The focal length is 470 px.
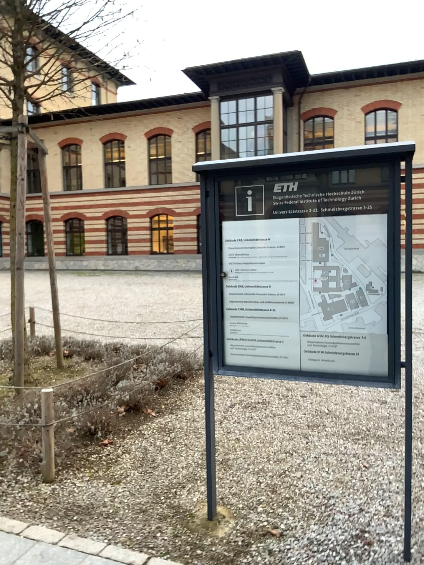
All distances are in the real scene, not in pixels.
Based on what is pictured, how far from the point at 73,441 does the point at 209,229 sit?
204cm

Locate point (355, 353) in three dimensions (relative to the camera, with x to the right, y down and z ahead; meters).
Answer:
(0.73, 0.39, 2.38)

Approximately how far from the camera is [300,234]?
243cm

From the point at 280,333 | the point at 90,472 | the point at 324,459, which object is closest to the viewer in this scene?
the point at 280,333

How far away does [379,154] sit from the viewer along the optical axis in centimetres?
218

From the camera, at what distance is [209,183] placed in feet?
8.35

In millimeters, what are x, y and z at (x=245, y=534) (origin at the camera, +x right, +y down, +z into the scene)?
(181, 1370, 2508)

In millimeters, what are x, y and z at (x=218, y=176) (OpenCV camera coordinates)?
(40, -534, 2525)

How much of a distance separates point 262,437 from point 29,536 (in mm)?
1803

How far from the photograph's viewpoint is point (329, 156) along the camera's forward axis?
2.24m

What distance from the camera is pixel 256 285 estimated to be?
253cm

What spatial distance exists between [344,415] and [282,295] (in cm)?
213

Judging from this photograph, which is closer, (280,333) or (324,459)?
(280,333)

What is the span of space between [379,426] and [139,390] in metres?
2.13

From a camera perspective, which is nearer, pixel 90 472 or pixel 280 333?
pixel 280 333

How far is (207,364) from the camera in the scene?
8.46 feet

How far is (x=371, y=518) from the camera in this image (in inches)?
104

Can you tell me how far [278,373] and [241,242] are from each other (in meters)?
0.71

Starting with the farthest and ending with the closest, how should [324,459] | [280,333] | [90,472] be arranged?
[324,459] → [90,472] → [280,333]

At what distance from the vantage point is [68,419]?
3568mm

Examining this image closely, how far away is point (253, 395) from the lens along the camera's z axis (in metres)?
4.55

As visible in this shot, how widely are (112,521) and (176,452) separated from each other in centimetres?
86
